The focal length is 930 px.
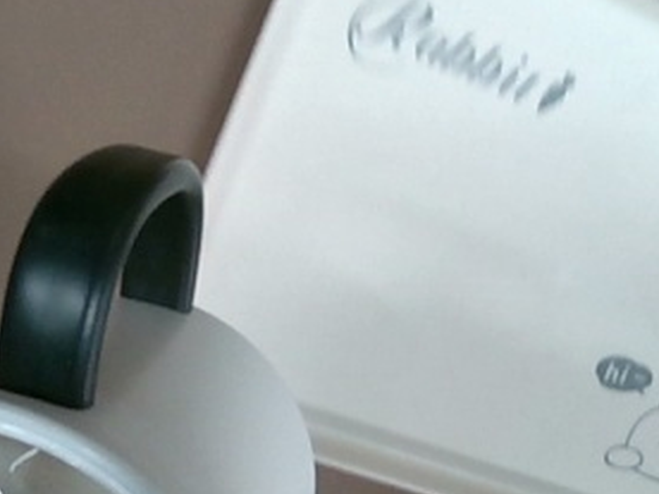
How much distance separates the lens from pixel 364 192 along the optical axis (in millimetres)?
356

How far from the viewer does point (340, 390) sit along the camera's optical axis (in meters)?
0.39

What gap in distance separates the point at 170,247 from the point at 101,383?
44mm

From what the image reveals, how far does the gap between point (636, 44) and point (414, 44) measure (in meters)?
0.08

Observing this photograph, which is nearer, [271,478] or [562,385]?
[271,478]

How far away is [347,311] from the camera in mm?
372

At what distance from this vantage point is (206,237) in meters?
0.35

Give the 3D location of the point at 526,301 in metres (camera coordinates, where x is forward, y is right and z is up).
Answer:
(0.381, 0.081, -0.023)

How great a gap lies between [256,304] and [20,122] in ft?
0.36

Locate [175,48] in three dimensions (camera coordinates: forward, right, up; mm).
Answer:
(333, -55, 70)

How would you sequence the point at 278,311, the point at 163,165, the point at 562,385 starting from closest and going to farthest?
1. the point at 163,165
2. the point at 278,311
3. the point at 562,385

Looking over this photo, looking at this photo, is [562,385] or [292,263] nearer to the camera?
[292,263]

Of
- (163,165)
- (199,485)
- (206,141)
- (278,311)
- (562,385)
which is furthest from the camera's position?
(562,385)

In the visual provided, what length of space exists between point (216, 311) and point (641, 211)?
0.569 ft

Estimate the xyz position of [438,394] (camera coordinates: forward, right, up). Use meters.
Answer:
(0.392, 0.046, -0.063)

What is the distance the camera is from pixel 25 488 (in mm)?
210

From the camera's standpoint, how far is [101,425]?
13.8 cm

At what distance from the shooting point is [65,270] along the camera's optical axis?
139 millimetres

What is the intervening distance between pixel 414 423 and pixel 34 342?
278 mm

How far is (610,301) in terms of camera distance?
1.265 ft

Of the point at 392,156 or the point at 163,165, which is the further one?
the point at 392,156

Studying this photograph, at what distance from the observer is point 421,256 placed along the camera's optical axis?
368mm
